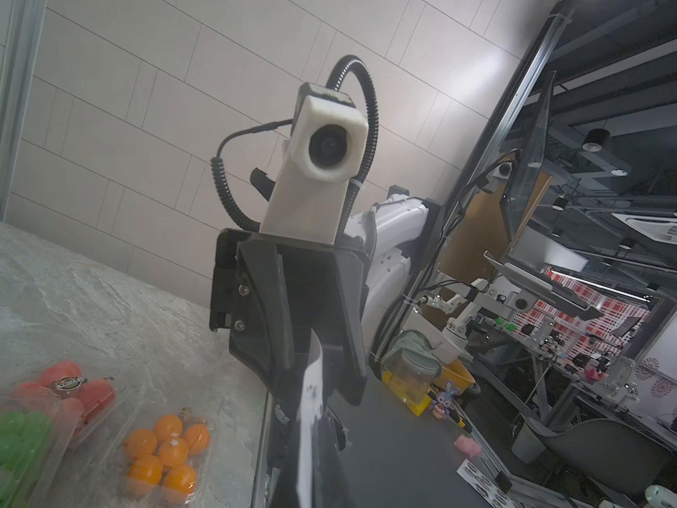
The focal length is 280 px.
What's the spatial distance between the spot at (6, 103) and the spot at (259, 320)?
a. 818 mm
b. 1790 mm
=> a
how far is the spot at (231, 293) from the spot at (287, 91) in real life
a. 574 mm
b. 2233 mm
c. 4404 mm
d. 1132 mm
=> a
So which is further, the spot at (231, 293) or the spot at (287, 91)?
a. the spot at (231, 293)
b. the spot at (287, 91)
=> b
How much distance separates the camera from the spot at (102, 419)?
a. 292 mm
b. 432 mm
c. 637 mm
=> a
